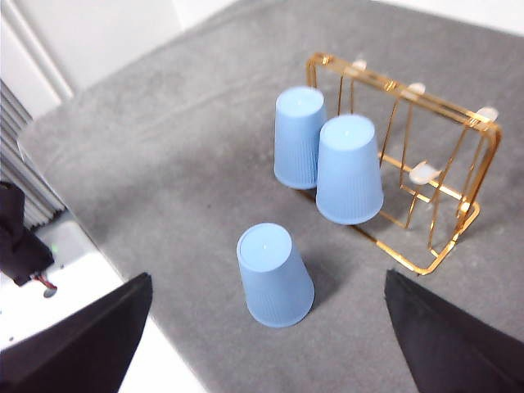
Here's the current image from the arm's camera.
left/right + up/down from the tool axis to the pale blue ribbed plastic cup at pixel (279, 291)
10 millimeters right and 149 millimeters down to line up with the pale blue ribbed plastic cup at pixel (279, 291).
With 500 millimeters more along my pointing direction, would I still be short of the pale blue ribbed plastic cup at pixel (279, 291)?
Nope.
